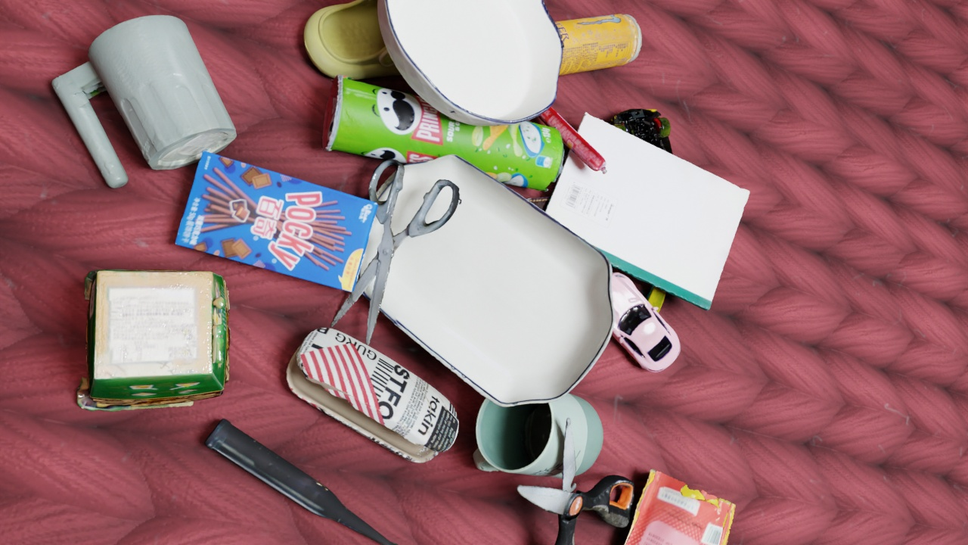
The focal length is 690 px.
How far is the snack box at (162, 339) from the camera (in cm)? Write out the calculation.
Edge pixels: (87, 339), (229, 339)
Physical span across the line of sight ≈ 11.1 cm
Span in pixels = 229 - 87 = 142 px
Distance from the camera = focal length × physical span / span in pixels = 690 × 11.1 / 142 = 53.9 cm
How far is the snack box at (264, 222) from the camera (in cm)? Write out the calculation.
Edge pixels: (188, 196), (365, 249)
Physical span across the line of sight ≈ 16.4 cm
Span in pixels = √((365 - 188)² + (249 - 196)²) = 185 px
Distance from the camera = focal length × physical span / span in pixels = 690 × 16.4 / 185 = 61.2 cm
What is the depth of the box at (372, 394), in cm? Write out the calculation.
Edge pixels: (296, 350), (454, 441)
Physical span across the line of sight ≈ 16.7 cm
Span in pixels = √((454 - 296)² + (441 - 350)²) = 182 px
Distance from the camera = focal length × physical span / span in pixels = 690 × 16.7 / 182 = 63.3 cm
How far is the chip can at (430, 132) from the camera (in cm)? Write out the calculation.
Edge pixels: (326, 112), (565, 158)
Physical span across the line of sight ≈ 24.3 cm
Span in pixels = √((565 - 326)² + (158 - 112)²) = 243 px
Distance from the camera = focal length × physical span / span in pixels = 690 × 24.3 / 243 = 69.0 cm
